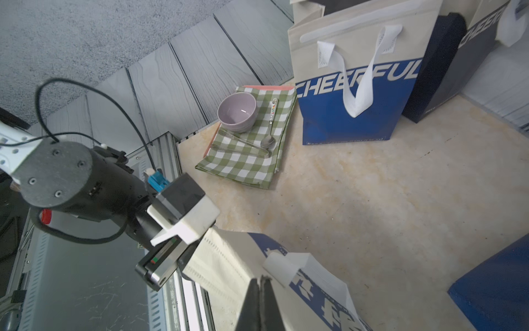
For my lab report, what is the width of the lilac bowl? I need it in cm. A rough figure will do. Close to 11 cm.
